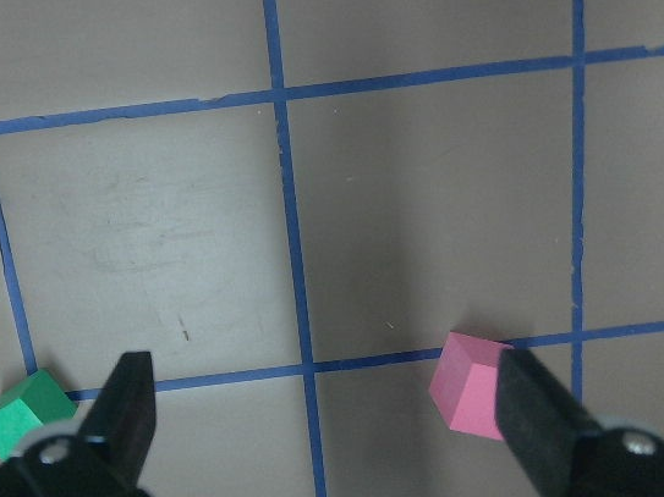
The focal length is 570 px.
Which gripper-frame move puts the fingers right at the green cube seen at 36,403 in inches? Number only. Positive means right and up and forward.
(-8.6, -6.6, 10.6)
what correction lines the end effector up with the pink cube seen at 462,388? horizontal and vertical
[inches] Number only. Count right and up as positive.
(4.8, -5.9)
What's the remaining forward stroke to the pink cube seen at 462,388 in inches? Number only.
10.5
